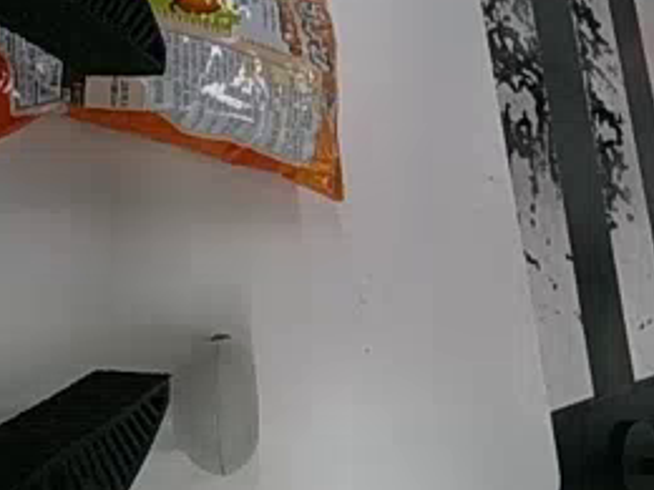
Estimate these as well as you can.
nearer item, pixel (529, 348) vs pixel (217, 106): pixel (217, 106)
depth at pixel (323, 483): 36.5 cm
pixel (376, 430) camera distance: 39.6 cm
